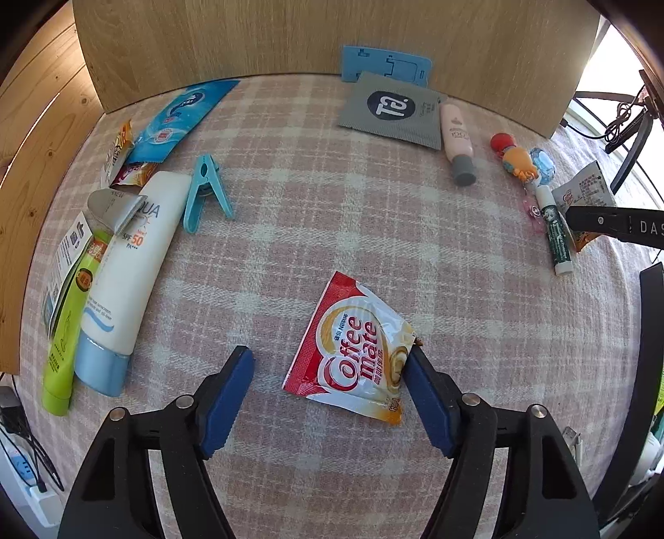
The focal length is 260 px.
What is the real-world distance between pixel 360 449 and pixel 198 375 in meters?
0.086

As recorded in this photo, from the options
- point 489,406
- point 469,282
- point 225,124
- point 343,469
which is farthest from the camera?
point 225,124

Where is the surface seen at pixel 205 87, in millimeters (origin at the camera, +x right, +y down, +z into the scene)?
(-109, -172, 158)

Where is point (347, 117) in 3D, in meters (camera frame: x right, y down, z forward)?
(0.013, -0.111, 0.147)

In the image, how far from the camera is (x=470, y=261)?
123mm

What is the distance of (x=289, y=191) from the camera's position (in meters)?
0.133

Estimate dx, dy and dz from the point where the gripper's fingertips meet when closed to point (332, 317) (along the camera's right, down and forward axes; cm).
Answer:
(0.2, -2.0, -2.4)

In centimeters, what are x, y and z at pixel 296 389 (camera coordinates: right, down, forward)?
(-1.3, 4.5, 9.8)

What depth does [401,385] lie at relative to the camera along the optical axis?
10.7 centimetres

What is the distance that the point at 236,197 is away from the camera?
0.133 m

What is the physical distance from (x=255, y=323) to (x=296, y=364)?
29mm

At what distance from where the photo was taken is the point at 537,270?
12.2cm

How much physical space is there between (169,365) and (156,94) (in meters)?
0.270

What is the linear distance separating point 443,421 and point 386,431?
0.046 metres

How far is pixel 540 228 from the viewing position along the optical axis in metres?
0.130

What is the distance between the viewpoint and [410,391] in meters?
0.097

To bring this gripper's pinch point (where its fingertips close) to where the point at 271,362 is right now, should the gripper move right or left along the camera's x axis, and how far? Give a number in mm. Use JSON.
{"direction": "left", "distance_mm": 26}

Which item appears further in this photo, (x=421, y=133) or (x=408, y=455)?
(x=421, y=133)

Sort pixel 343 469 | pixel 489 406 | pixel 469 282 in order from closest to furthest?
pixel 489 406
pixel 343 469
pixel 469 282

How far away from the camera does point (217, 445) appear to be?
0.064 metres

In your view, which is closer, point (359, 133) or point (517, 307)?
point (517, 307)

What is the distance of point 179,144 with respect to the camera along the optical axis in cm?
14.6

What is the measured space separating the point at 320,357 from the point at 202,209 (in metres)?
0.104

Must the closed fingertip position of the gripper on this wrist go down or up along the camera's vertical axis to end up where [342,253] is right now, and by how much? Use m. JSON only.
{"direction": "up", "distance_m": 0.048}

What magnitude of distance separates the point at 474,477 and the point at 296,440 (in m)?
0.083

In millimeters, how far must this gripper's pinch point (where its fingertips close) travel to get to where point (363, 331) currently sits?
34

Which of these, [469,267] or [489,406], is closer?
[489,406]
